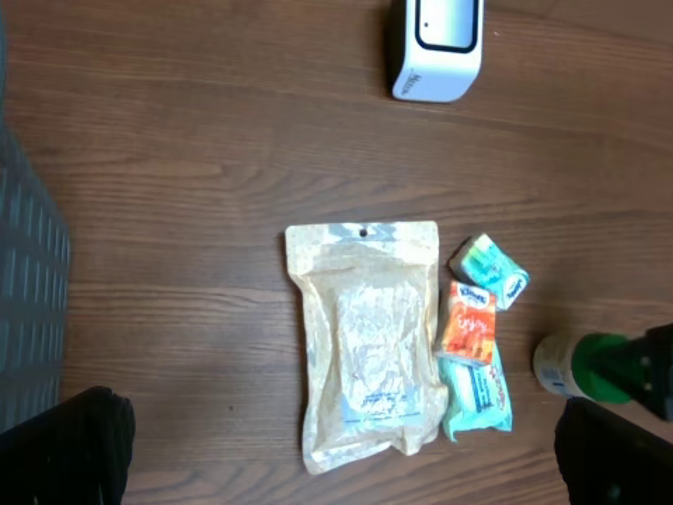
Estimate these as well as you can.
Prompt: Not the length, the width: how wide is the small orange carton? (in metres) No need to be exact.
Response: The small orange carton measures 0.05 m across.

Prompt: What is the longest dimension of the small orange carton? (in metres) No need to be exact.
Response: The longest visible dimension of the small orange carton is 0.07 m.

